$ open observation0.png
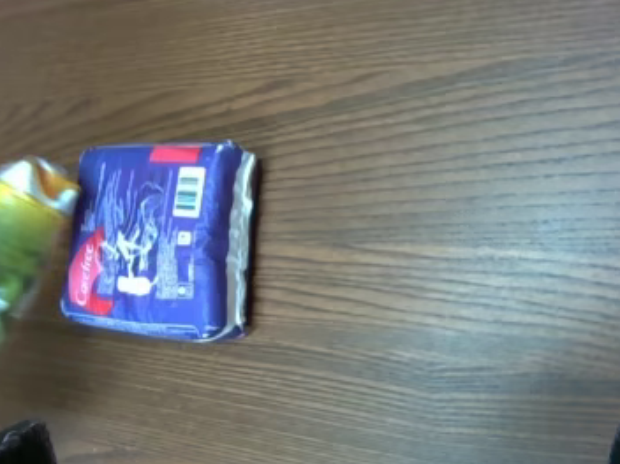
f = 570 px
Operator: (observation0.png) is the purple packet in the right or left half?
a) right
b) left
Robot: b
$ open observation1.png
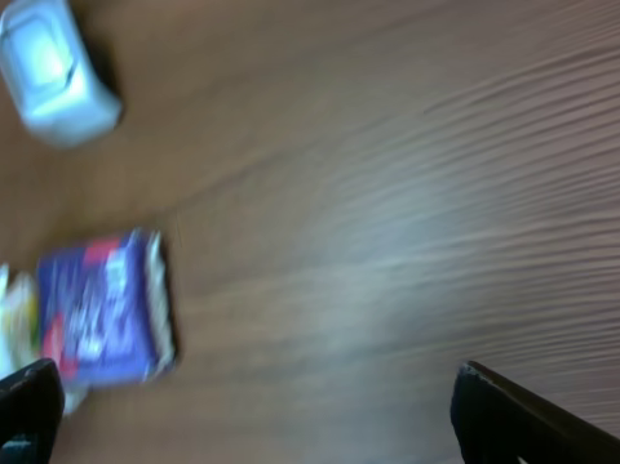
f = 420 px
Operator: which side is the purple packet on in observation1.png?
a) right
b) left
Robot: b
